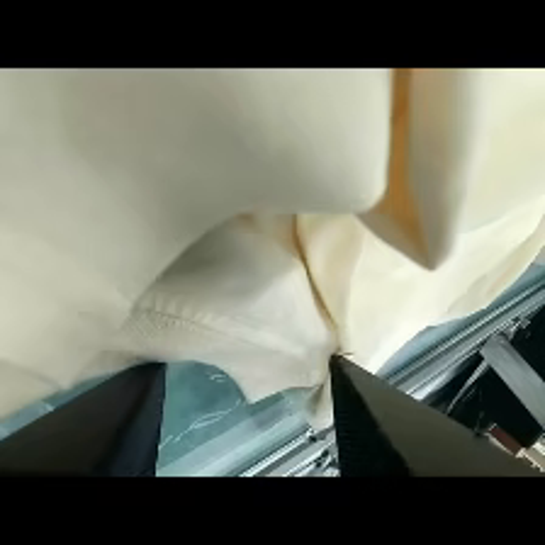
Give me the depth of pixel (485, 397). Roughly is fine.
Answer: Pixel (485, 397) sits about 54 centimetres away.
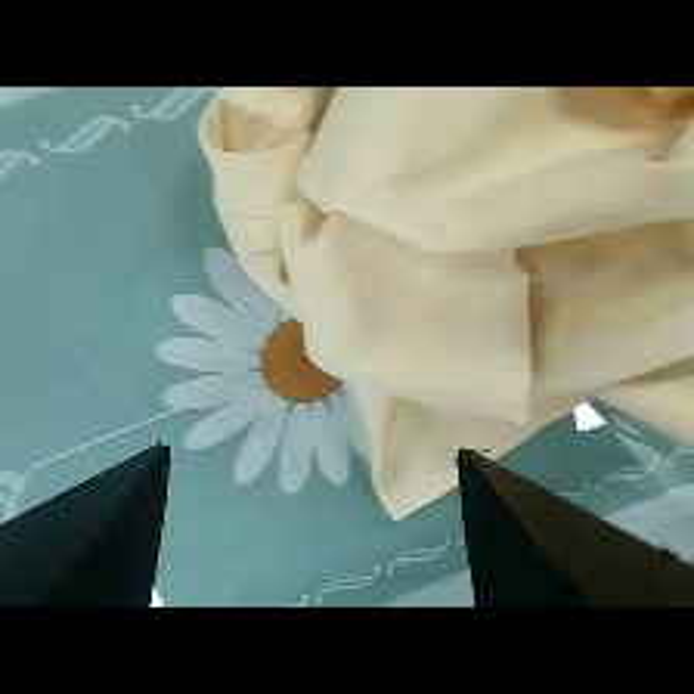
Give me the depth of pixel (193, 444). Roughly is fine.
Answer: Pixel (193, 444) sits about 31 centimetres away.
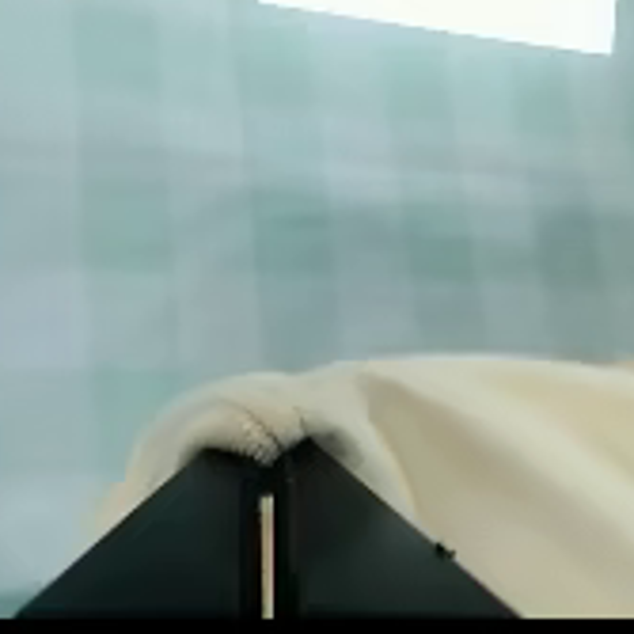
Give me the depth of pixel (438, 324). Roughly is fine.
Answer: Pixel (438, 324) sits about 44 centimetres away.
